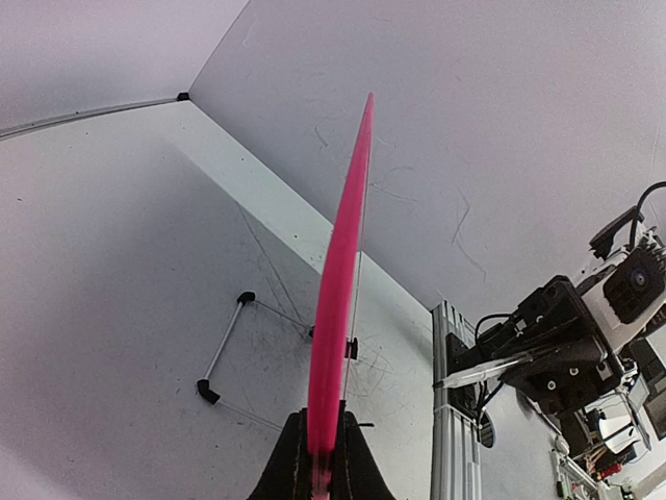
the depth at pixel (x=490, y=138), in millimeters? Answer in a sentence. Pixel (x=490, y=138) sits 612 mm from the camera.
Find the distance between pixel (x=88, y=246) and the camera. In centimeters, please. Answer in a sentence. In camera coordinates, pixel (x=88, y=246) has a depth of 32.0 cm.
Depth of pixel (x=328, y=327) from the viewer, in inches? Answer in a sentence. In this image, the depth of pixel (x=328, y=327) is roughly 2.6 in.
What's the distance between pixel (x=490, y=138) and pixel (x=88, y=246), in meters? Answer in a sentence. As the crow flies, pixel (x=490, y=138) to pixel (x=88, y=246) is 0.674 m.
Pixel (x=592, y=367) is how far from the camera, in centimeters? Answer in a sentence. Measured from the camera, pixel (x=592, y=367) is 18.9 cm away.
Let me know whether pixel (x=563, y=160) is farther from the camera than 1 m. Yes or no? No.
